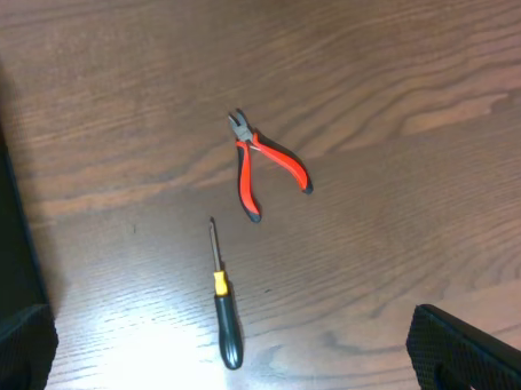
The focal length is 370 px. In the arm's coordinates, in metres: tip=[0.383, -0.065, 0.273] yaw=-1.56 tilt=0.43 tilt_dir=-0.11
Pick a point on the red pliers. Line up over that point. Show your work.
Red pliers: at (251, 140)
Spot straight below the gripper: (215, 233)
Gap right in the image ≈ 0.034 m
Gap up in the image ≈ 0.094 m
Image right, in the arm's axes = (cos(yaw), sin(yaw)) = (cos(-1.56), sin(-1.56)) = (0.011, -1.000)
Image up, in the arm's axes = (-sin(yaw), cos(yaw)) = (1.000, 0.011)
Move = gap right · image right + gap up · image up = 0.034 · (0.011, -1.000) + 0.094 · (1.000, 0.011) = (0.094, -0.033) m
Goal = tip + move = (0.383, -0.065) + (0.094, -0.033) = (0.477, -0.098) m
Length of the move = √(0.094² + (-0.033)²) = 0.100 m
Lined up to begin with (within 0.02 m)? 0.100 ≥ 0.02, so no
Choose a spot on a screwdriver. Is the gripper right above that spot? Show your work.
Screwdriver: at (230, 337)
Spot straight below the gripper: (215, 233)
Gap right in the image ≈ 0.016 m
Gap up in the image ≈ -0.103 m
Image right, in the arm's axes = (cos(yaw), sin(yaw)) = (cos(-1.56), sin(-1.56)) = (0.011, -1.000)
Image up, in the arm's axes = (-sin(yaw), cos(yaw)) = (1.000, 0.011)
Move = gap right · image right + gap up · image up = 0.016 · (0.011, -1.000) + (-0.103) · (1.000, 0.011) = (-0.103, -0.017) m
Goal = tip + move = (0.383, -0.065) + (-0.103, -0.017) = (0.280, -0.082) m
Length of the move = √((-0.103)² + (-0.017)²) = 0.104 m
Lined up (within 0.02 m)? 0.104 ≥ 0.02, so no
